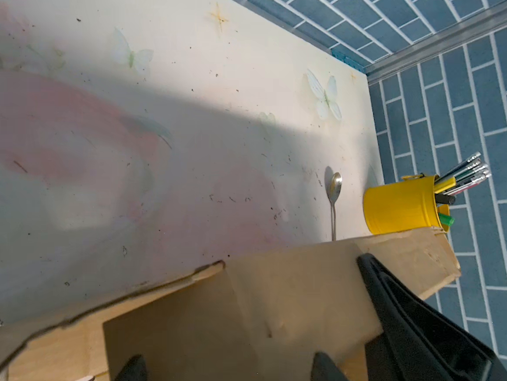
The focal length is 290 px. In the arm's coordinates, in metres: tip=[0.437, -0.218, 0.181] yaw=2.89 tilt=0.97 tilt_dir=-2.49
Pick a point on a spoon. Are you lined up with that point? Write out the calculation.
Spoon: pixel (334, 191)
Going straight down, the gripper lands at: (219, 367)
Error right in the image ~ 0.386 m
Error up in the image ~ 0.149 m
Image right, in the arm's axes = (cos(yaw), sin(yaw)) = (cos(2.89), sin(2.89)) = (-0.969, 0.249)
Image up, in the arm's axes = (-sin(yaw), cos(yaw)) = (-0.249, -0.969)
Move = error right * image right + error up * image up = 0.386 * (-0.969, 0.249) + 0.149 * (-0.249, -0.969) = (-0.411, -0.048) m
Goal = tip + move = (0.437, -0.218) + (-0.411, -0.048) = (0.026, -0.266) m
Length of the move = sqrt((-0.411)**2 + (-0.048)**2) = 0.414 m
Lined up (within 0.02 m)? 0.414 >= 0.02, so no
